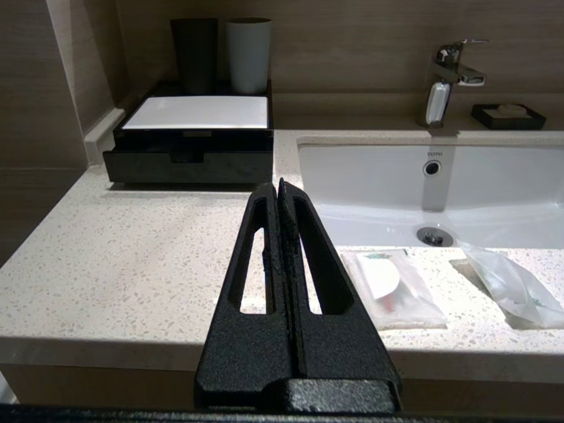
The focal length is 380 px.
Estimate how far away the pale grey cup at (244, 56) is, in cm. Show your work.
Real size: about 6.5 cm
Edges: (228, 56), (269, 56)
Size in pixels = 269 - 228 = 41 px
Distance = focal length * real size / size in pixels = 380 * 6.5 / 41 = 60.2 cm
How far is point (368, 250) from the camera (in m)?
0.38
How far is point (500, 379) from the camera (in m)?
0.31
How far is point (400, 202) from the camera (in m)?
0.70
